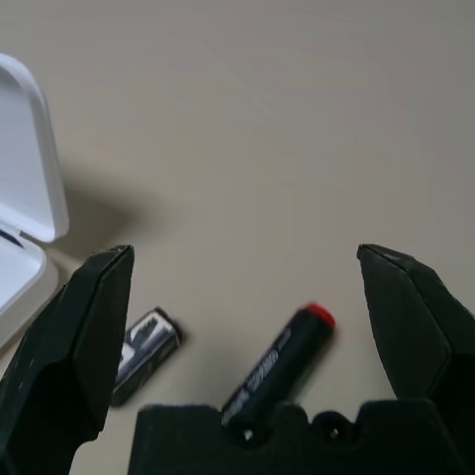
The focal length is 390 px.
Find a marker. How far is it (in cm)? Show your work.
Pixel: (306, 333)
Edges: (261, 358), (294, 383)
Apparent size = sqrt((294 - 261)^2 + (383 - 358)^2) = 41 px
Physical size: about 1.6 cm
Distance from the camera = focal length * physical size / apparent size = 390 * 1.6 / 41 = 15.2 cm
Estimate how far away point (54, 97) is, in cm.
32.4
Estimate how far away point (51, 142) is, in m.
0.17
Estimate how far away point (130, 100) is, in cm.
31.3
